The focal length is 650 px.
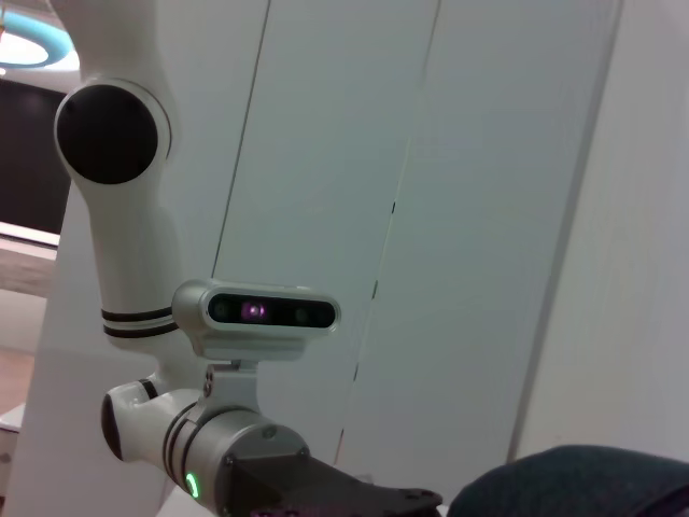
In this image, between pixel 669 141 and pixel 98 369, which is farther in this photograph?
pixel 98 369

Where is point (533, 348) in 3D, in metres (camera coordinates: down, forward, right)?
(0.162, 1.217, 0.337)

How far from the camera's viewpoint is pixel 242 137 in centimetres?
123.7

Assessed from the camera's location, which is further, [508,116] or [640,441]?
[508,116]

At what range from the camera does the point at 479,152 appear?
1222 mm

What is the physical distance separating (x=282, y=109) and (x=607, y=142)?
1.919ft

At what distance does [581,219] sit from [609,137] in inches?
5.78

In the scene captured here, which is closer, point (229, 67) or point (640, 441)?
point (640, 441)

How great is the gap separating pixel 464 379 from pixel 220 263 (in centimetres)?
50.8

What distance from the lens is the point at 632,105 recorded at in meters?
1.06

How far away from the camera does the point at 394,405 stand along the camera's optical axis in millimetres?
1224

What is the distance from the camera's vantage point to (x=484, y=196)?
1.22 meters

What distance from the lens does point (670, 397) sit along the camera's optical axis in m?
0.80

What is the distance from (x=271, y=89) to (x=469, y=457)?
78.1cm

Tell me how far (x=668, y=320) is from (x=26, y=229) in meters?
3.59

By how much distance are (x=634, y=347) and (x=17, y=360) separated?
9.057 ft

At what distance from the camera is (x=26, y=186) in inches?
144.25

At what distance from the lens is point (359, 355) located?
122.6 centimetres

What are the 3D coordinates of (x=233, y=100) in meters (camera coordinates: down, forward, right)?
(-0.303, 1.233, -0.224)

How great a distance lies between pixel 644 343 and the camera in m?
0.88

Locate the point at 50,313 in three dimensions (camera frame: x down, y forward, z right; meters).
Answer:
(0.103, 1.292, -0.593)
